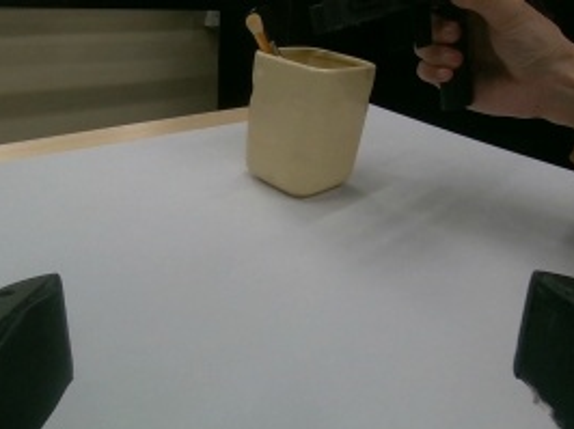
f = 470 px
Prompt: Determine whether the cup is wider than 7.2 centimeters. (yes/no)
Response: Yes

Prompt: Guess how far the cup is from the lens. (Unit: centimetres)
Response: 35.6 centimeters

